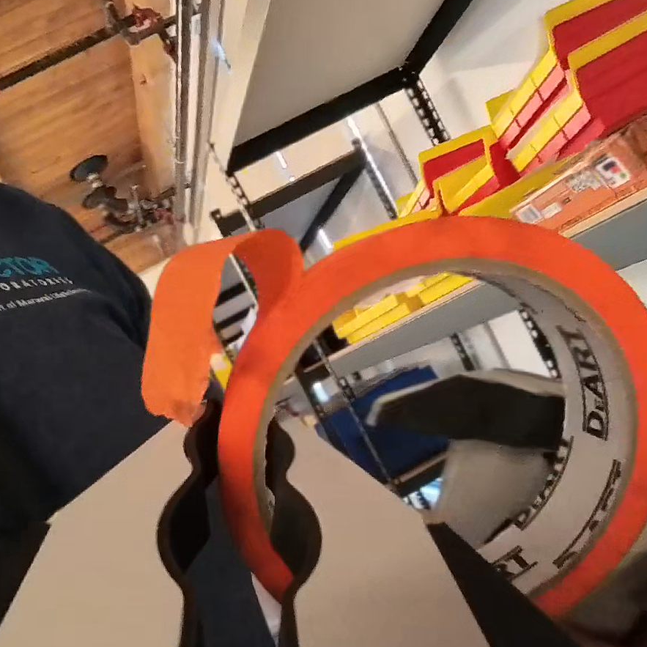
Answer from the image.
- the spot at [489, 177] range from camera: 1300 mm
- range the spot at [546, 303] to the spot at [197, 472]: 82 mm
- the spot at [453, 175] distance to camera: 1505 mm
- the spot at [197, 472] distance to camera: 101 mm
